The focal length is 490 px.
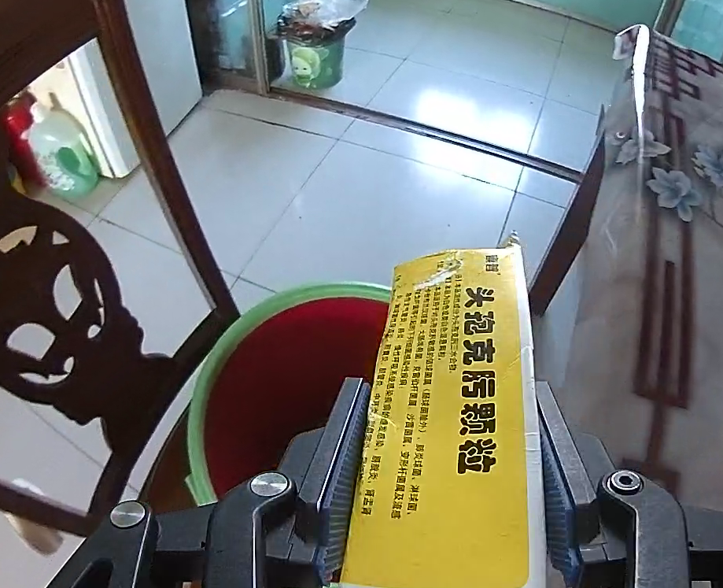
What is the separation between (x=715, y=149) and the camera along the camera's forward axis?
0.39m

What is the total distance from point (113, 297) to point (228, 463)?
198 millimetres

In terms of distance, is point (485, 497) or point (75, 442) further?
point (75, 442)

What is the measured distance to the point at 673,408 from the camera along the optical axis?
0.25 meters

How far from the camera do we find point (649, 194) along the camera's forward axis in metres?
0.35

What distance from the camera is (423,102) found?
5.329ft

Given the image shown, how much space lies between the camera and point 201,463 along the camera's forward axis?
324 mm

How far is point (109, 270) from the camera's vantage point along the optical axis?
0.42 meters

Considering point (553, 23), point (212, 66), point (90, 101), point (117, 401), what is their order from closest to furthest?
point (117, 401)
point (90, 101)
point (212, 66)
point (553, 23)

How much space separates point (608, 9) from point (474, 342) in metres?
2.75

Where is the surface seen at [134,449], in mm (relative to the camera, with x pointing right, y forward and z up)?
(-272, 506, -182)

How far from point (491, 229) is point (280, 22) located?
105.6 cm

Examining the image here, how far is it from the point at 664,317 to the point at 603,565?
11.17 inches

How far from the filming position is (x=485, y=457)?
91 mm

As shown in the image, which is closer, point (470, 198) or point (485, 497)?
point (485, 497)

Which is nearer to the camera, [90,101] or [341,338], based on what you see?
[341,338]

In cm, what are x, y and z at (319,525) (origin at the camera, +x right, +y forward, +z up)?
(-0.8, 7.6, -3.9)

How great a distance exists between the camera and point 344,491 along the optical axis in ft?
0.29

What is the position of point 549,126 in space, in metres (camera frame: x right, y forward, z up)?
(0.664, 1.564, 0.604)

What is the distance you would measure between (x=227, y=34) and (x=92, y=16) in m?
1.47

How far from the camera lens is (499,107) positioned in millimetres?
1619

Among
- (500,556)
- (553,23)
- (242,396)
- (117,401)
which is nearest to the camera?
(500,556)

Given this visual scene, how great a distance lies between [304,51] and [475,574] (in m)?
1.75
